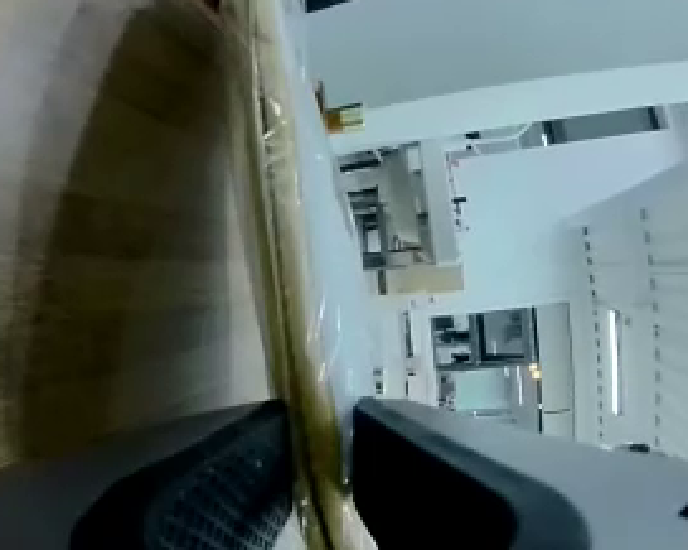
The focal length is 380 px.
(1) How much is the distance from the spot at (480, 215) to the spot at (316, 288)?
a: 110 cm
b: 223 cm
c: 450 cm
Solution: c
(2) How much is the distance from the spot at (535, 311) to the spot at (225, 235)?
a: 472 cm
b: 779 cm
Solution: a
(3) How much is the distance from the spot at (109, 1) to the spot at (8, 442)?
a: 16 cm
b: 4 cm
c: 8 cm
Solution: a
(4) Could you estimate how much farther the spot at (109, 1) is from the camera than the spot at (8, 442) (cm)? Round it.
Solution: 3 cm
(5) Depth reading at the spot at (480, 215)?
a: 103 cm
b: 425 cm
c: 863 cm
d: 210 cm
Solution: b
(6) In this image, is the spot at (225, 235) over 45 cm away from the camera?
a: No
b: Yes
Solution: a
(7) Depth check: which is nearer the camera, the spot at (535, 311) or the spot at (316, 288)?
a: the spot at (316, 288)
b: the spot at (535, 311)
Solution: a
